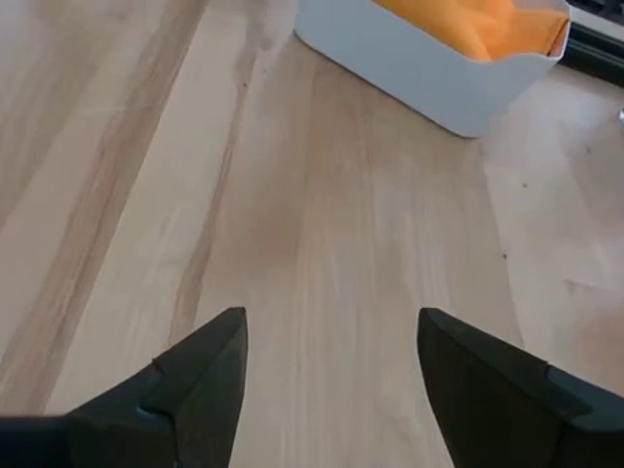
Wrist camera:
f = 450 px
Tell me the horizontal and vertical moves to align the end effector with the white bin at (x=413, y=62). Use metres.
right: 0.080 and up: 0.069

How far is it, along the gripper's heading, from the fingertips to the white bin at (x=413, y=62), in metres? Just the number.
0.265

